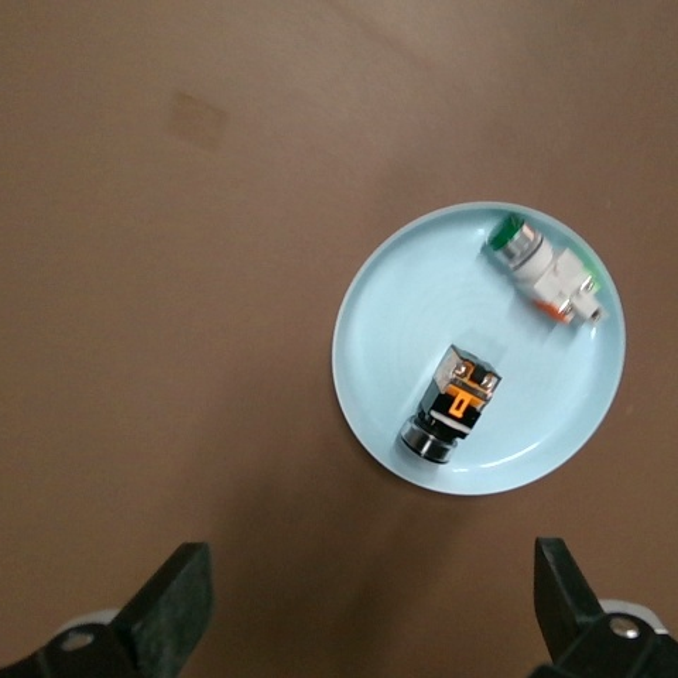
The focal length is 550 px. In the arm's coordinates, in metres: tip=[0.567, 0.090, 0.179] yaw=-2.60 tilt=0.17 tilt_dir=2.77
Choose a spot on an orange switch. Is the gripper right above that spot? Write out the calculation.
Orange switch: at (456, 407)
Where the gripper would land: (363, 378)
Error right in the picture ~ 0.054 m
Error up in the picture ~ -0.011 m
Picture right, in the arm's axes = (cos(yaw), sin(yaw)) = (cos(-2.60), sin(-2.60)) = (-0.857, -0.516)
Picture up, in the arm's axes = (-sin(yaw), cos(yaw)) = (0.516, -0.857)
Move = error right * picture right + error up * picture up = 0.054 * (-0.857, -0.516) + (-0.011) * (0.516, -0.857) = (-0.052, -0.018) m
Target = tip + move = (0.567, 0.090) + (-0.052, -0.018) = (0.515, 0.072) m
Length of the move = sqrt((-0.052)**2 + (-0.018)**2) = 0.055 m
Lined up (within 0.02 m)? 0.055 >= 0.02, so no
